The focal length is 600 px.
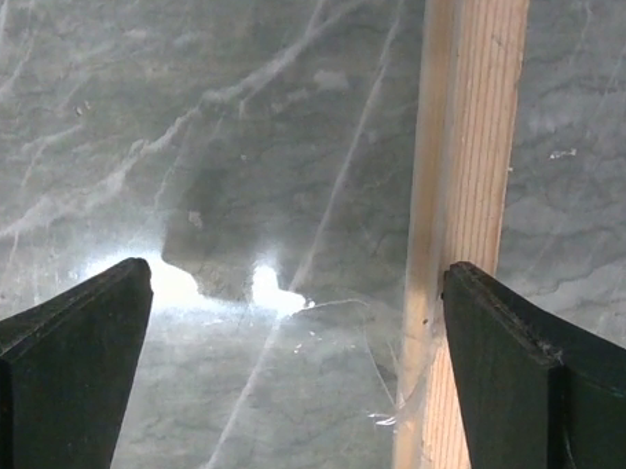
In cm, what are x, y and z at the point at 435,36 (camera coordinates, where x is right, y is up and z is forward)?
(3.2, 5.2, 15.2)

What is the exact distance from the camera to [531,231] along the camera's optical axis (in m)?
0.171

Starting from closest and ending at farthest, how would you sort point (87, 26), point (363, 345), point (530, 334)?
point (530, 334) < point (87, 26) < point (363, 345)

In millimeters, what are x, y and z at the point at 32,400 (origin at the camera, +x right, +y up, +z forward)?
(-42, -25, 91)

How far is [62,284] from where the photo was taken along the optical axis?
17.9 cm

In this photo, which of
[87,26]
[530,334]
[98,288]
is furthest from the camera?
[87,26]

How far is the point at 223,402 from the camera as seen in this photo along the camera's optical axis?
0.632 feet

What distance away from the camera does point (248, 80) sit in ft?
0.516

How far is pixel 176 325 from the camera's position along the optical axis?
183mm

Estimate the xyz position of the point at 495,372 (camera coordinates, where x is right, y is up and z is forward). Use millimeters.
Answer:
(32, -24, 104)

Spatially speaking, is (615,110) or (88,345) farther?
(615,110)

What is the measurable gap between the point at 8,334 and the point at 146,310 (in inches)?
2.28

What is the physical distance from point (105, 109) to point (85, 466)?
9.1 centimetres

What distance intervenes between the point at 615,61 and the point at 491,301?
0.086 metres

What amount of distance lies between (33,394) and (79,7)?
104 mm

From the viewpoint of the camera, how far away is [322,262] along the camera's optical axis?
17.5 cm

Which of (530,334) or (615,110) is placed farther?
(615,110)

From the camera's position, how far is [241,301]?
18.0 cm

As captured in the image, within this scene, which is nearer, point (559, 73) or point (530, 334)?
point (530, 334)

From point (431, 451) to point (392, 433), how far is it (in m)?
0.013

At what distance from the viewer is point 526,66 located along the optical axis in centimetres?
15.5

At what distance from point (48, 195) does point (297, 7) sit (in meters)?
0.088

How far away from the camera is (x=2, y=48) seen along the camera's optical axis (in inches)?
6.10
